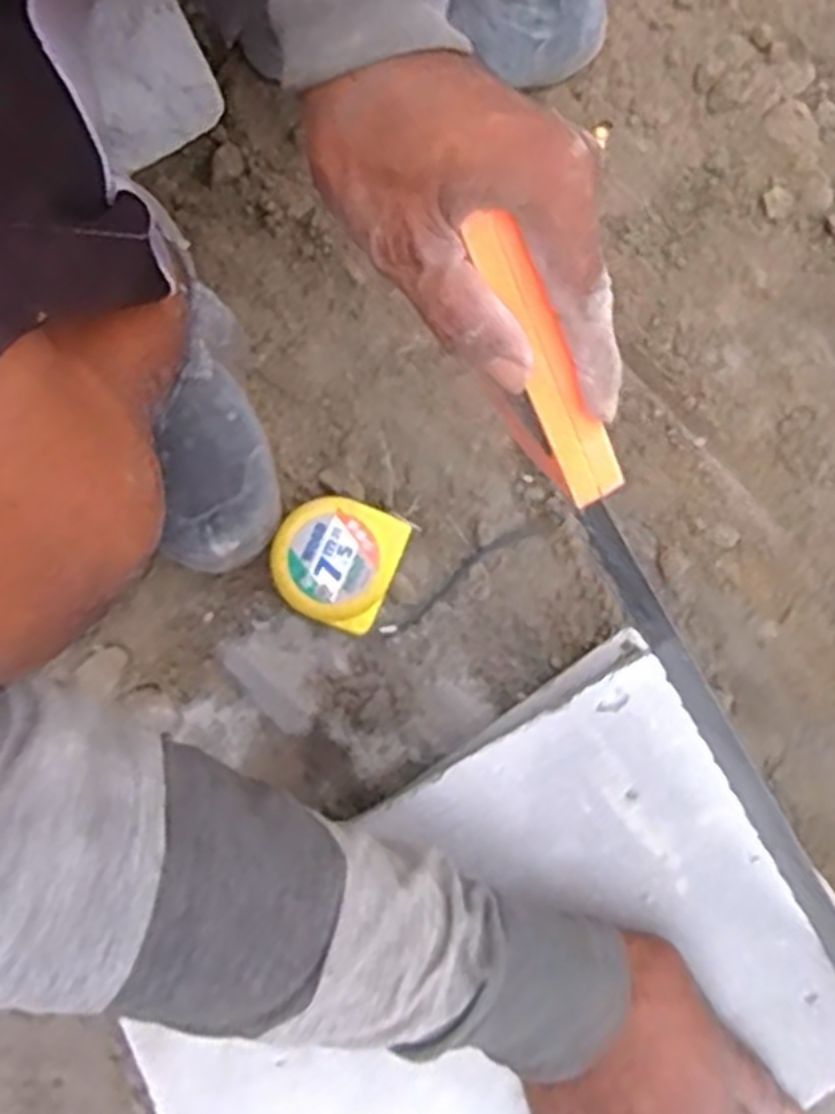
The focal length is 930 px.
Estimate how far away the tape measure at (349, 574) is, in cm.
57.1
